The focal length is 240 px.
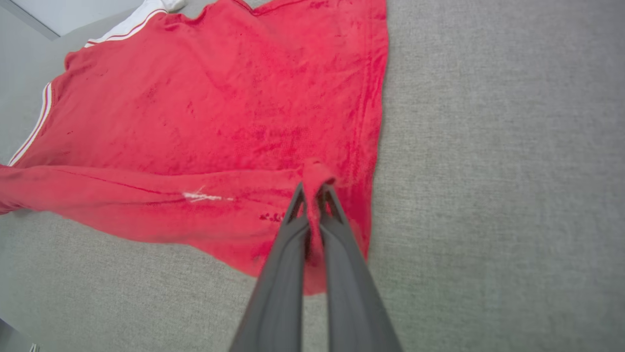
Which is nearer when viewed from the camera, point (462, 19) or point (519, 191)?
point (519, 191)

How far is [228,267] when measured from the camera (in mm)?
163

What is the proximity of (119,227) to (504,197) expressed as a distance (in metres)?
0.281

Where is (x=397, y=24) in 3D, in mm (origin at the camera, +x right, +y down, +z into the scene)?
(72, -123, 196)

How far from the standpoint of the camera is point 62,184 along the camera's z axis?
8.65 inches

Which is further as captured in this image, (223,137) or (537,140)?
(223,137)

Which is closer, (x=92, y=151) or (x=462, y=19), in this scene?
(x=462, y=19)

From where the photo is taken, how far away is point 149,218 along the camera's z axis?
188 millimetres

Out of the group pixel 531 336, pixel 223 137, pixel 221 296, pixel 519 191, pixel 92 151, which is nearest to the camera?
pixel 531 336

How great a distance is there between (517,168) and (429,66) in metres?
0.090

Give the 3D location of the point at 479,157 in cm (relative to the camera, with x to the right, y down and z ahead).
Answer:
(10.1, -0.9, 14.1)

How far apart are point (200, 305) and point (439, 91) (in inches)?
8.66

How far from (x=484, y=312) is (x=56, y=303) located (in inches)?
13.16

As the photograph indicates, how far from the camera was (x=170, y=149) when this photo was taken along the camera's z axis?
20.9cm

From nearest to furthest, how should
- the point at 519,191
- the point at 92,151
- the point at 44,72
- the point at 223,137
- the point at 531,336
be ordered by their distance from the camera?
the point at 531,336 → the point at 519,191 → the point at 223,137 → the point at 92,151 → the point at 44,72

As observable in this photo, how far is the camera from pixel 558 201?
0.405 feet

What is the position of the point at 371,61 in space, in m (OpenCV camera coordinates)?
(0.046, -0.085, 0.183)

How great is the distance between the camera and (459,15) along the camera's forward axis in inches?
7.22

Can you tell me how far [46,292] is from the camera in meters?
0.210

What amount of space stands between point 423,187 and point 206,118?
182 millimetres

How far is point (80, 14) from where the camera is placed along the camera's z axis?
0.679 metres

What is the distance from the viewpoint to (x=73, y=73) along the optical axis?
0.319 metres

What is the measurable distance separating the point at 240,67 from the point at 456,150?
0.189 m
